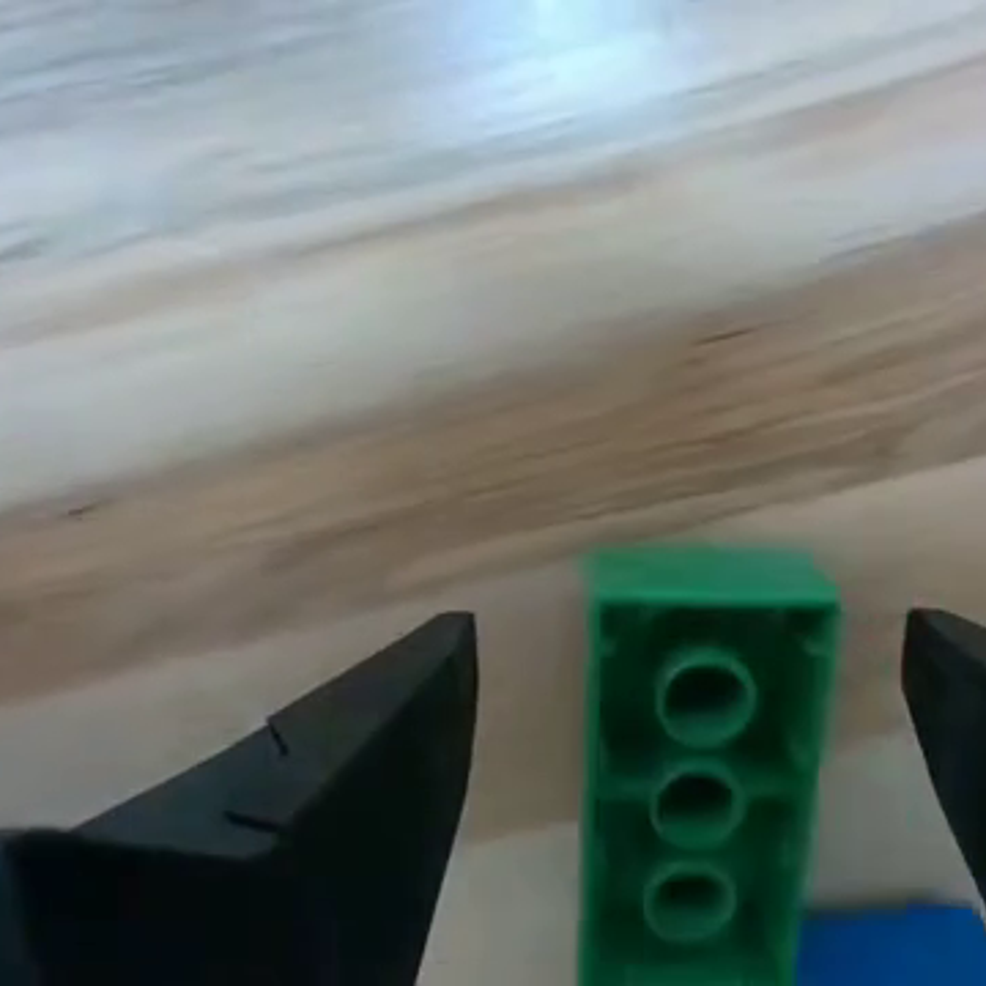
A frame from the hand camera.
**Up or down, in the image from the gripper's camera, to point the fingers at the long green block located at x=702, y=768?**
Head down to aim at the long green block located at x=702, y=768.

